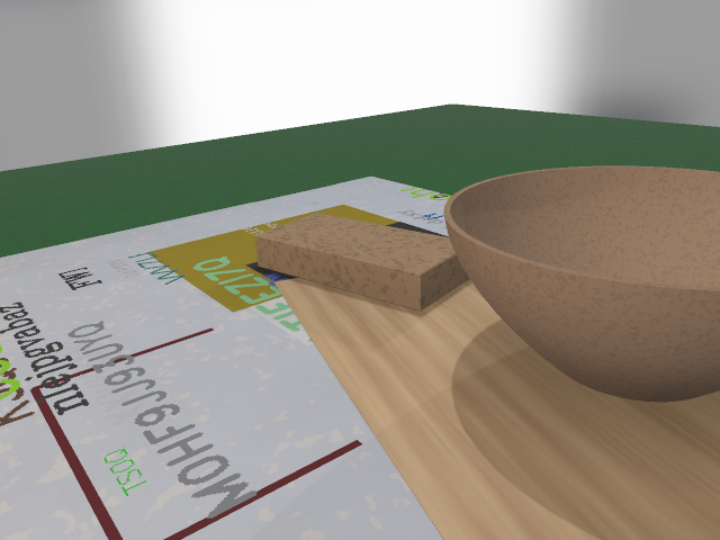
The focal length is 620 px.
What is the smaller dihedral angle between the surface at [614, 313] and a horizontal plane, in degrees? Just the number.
67
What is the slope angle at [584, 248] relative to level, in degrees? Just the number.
51
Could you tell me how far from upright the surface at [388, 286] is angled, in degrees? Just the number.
0
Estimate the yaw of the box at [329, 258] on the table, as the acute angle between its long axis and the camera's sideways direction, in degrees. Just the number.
38
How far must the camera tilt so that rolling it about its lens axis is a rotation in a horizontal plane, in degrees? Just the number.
69
